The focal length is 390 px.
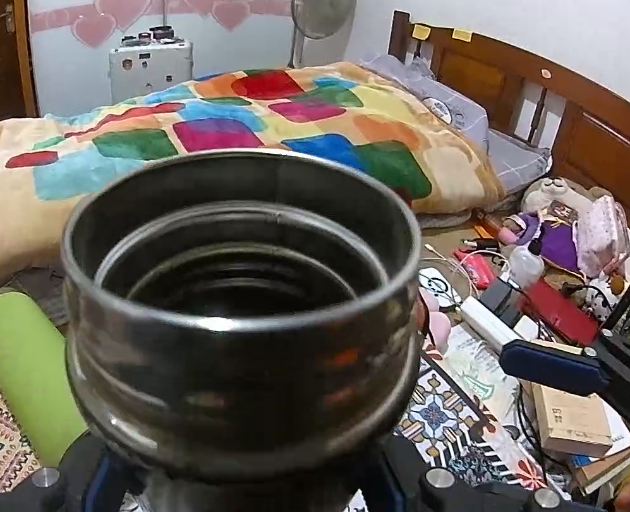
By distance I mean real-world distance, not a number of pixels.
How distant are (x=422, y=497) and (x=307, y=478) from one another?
0.034 m

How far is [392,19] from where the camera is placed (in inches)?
59.98

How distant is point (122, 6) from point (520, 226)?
6.329 feet

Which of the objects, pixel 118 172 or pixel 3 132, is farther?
pixel 3 132

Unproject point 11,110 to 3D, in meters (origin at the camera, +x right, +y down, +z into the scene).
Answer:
(-1.864, -1.022, 1.800)

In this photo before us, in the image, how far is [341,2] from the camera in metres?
1.550

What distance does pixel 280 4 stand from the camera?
6.196 ft

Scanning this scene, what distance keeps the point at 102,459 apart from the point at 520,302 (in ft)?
2.307

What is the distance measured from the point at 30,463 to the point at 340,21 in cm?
195.7

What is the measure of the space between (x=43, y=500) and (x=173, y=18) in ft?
7.032

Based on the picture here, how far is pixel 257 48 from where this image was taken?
1975mm

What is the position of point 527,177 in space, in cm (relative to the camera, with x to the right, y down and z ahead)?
(66.2, -25.5, 105.7)

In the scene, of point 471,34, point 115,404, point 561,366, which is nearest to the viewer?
point 115,404

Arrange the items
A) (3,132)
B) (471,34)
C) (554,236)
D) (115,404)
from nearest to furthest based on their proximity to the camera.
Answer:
(115,404) → (3,132) → (554,236) → (471,34)

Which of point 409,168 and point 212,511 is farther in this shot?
point 409,168

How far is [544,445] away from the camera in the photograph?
1.176 ft

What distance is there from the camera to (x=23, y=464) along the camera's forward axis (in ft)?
0.572

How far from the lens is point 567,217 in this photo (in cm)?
87.3

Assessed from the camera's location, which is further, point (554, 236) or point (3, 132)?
point (554, 236)

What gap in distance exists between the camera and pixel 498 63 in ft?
3.753

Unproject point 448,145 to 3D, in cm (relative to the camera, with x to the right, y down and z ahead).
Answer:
(35.3, -29.0, 94.1)

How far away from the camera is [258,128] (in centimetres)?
79.0

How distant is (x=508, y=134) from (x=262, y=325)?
56.85 inches
